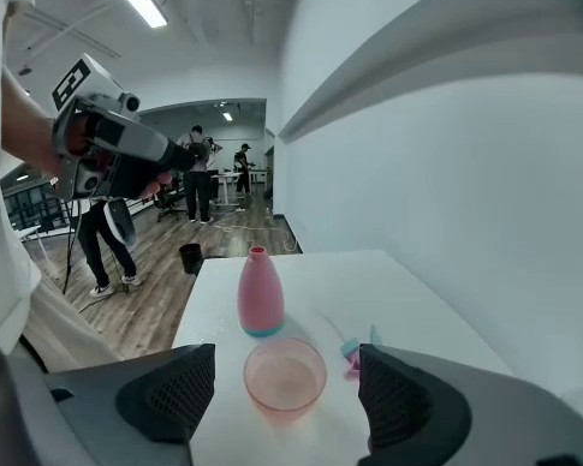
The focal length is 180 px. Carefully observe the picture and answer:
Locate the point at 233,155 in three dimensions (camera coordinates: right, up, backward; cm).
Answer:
(-169.6, 235.7, -518.5)

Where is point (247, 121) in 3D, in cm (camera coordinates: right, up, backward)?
(-126.3, 330.9, -495.0)

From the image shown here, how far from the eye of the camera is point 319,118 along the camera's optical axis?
1468mm

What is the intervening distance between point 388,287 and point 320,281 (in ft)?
0.59

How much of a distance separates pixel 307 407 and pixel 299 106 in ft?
5.85

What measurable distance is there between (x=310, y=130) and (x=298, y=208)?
3.067ft

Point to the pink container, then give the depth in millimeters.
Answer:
[259, 293], 259 millimeters

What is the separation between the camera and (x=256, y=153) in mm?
5296

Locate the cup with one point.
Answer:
(286, 374)

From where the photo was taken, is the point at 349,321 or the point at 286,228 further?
the point at 286,228

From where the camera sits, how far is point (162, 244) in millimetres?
2356

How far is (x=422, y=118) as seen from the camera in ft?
1.56

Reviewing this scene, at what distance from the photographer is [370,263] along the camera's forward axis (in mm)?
544

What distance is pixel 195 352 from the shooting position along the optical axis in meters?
0.07

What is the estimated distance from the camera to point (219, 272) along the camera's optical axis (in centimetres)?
46.3

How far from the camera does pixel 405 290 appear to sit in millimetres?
418

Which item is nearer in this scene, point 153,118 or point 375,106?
point 375,106

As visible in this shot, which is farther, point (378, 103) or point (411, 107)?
point (378, 103)

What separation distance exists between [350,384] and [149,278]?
7.057 ft
